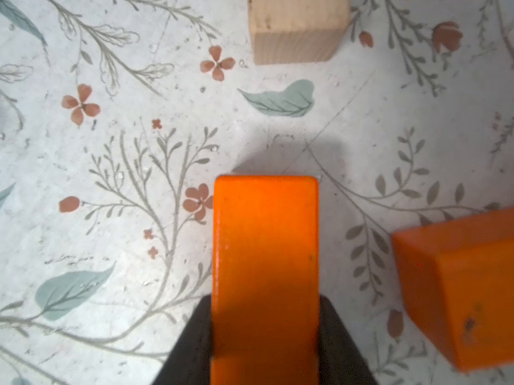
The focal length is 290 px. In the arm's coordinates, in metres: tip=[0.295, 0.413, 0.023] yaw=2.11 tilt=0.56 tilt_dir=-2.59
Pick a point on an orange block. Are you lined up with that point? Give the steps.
Orange block: at (266, 254)
Spot straight below the gripper: (269, 314)
Error right in the picture ≈ -0.001 m
Error up in the picture ≈ 0.022 m
Picture right, in the arm's axes = (cos(yaw), sin(yaw)) = (cos(2.11), sin(2.11)) = (-0.513, 0.858)
Picture up, in the arm's axes = (-sin(yaw), cos(yaw)) = (-0.858, -0.513)
Move = error right × picture right + error up × picture up = -0.001 × (-0.513, 0.858) + 0.022 × (-0.858, -0.513) = (-0.018, -0.012) m
Goal = tip + move = (0.295, 0.413) + (-0.018, -0.012) = (0.277, 0.401) m
Length of the move = √((-0.018)² + (-0.012)²) = 0.022 m
Lined up (within 0.02 m)? 0.022 ≥ 0.02, so no
